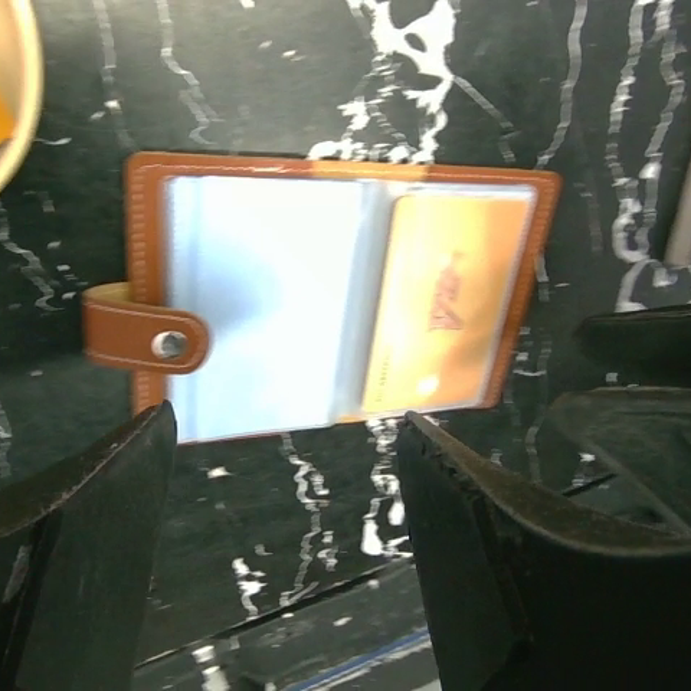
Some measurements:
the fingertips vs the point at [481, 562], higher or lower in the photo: higher
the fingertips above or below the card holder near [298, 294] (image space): below
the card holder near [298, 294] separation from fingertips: 6.1 centimetres
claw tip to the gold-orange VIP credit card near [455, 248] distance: 10.1 centimetres
